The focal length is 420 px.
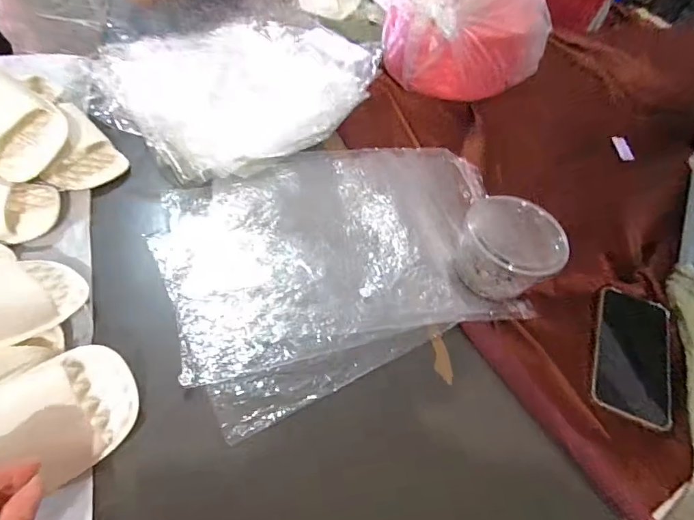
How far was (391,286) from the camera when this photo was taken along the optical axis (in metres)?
0.506

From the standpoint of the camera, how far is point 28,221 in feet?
1.716

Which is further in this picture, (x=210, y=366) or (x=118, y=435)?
(x=210, y=366)

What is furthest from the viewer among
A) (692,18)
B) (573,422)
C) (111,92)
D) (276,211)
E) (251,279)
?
(692,18)

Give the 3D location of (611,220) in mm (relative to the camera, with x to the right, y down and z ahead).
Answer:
(396, -58, 646)

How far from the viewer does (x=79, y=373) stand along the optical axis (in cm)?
37.3

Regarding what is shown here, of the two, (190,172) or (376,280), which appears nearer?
(376,280)

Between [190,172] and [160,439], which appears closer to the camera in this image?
[160,439]

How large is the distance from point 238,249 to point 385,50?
21.37 inches

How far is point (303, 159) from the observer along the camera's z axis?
637 millimetres

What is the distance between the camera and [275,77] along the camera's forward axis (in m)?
0.628

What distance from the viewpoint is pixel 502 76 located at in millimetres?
840

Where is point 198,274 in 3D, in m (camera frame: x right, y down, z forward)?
(-0.179, 0.018, 0.497)

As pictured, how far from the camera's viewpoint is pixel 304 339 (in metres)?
0.459

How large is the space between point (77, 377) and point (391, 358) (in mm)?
306

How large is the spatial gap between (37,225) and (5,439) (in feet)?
1.046

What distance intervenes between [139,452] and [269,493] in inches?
5.22

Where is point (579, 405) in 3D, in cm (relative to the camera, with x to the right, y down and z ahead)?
(24.1, 15.2, 43.9)

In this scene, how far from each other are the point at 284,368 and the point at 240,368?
4.5cm

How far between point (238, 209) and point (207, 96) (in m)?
0.191

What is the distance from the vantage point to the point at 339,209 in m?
0.581

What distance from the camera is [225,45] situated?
0.682 m

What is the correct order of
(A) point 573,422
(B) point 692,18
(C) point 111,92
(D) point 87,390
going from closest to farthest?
(D) point 87,390 < (A) point 573,422 < (C) point 111,92 < (B) point 692,18
